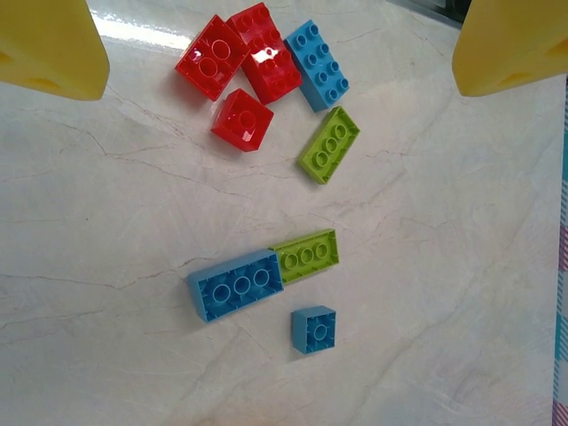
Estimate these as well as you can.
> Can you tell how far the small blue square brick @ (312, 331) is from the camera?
288 mm.
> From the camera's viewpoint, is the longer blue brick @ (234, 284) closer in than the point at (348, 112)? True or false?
True.
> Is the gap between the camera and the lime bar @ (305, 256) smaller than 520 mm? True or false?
True.
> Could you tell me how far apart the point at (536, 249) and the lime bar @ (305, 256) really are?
470 mm.
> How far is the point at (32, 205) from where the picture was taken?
197 mm.
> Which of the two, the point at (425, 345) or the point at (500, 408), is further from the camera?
The point at (500, 408).
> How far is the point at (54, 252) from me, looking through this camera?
204 mm.
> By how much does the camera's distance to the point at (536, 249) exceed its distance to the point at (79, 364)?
346 mm.
